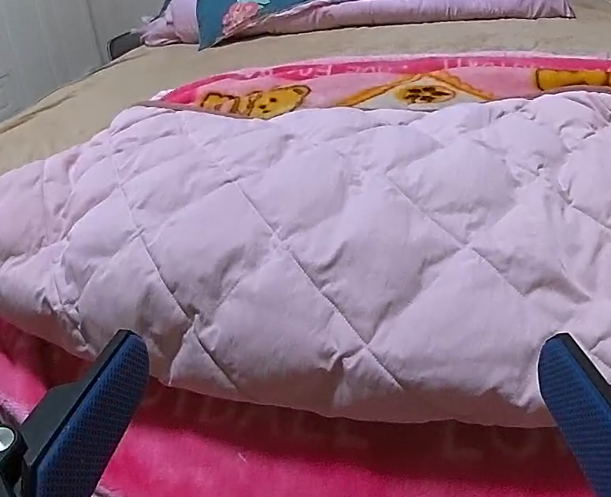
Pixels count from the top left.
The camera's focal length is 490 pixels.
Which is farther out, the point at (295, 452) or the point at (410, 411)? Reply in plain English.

The more distant is the point at (295, 452).

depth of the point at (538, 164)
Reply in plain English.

295 mm from the camera.

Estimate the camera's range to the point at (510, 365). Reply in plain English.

206 mm, roughly.

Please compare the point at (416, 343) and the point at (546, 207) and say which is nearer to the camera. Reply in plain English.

Looks like the point at (416, 343).

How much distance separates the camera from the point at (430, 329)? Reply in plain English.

Its depth is about 228 mm.

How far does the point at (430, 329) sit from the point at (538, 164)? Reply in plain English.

Roughly 151 mm.

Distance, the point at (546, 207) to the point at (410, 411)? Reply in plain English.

Estimated: 144 mm.

